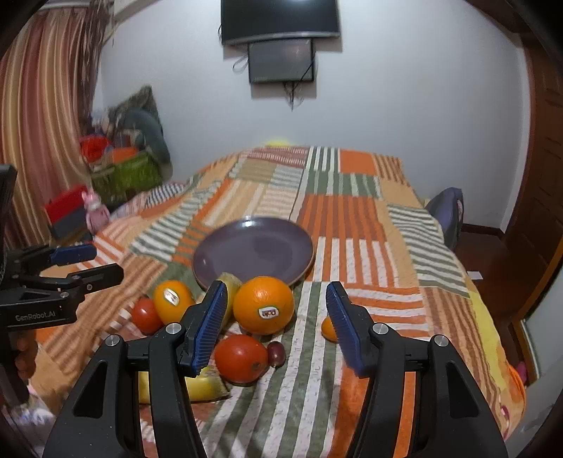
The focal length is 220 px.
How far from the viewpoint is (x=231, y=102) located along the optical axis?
1.225 meters

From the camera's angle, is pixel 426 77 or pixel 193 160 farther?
pixel 193 160

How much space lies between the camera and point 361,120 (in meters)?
1.138

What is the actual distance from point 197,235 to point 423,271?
0.399m

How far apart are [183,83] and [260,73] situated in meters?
0.600

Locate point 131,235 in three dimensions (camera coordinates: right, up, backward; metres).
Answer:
(-0.305, -0.004, -0.391)

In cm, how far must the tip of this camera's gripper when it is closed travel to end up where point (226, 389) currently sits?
11.2

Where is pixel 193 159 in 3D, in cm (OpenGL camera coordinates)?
(-62.2, 56.1, -150.4)

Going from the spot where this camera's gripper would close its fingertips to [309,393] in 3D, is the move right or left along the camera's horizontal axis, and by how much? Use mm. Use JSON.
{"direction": "right", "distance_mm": 29}

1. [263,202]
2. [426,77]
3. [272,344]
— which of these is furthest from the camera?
[426,77]

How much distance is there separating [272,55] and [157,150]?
104.6cm

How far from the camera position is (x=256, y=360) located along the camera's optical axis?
0.557 feet

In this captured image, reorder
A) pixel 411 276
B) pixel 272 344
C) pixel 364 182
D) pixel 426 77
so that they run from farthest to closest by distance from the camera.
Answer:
pixel 426 77 → pixel 364 182 → pixel 411 276 → pixel 272 344

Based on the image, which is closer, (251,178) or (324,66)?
(251,178)

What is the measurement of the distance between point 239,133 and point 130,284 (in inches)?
50.67

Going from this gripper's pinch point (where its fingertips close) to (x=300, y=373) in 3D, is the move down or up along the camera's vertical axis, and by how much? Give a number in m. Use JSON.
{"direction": "down", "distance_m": 0.095}

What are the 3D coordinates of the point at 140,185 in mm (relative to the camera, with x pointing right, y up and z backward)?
(-985, 354, -1350)

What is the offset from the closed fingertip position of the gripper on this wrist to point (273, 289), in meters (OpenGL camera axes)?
(-0.003, -0.019, -0.082)

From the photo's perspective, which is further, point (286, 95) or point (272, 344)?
point (286, 95)

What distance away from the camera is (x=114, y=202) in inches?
50.10

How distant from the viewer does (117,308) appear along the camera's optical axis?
24.7 cm

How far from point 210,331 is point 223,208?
0.416 m

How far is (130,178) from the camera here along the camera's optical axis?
1245mm

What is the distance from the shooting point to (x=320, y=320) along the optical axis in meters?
0.232

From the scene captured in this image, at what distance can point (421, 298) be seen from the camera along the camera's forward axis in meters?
0.237

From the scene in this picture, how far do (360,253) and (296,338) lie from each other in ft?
0.601

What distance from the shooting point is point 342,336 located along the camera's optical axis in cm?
8.4
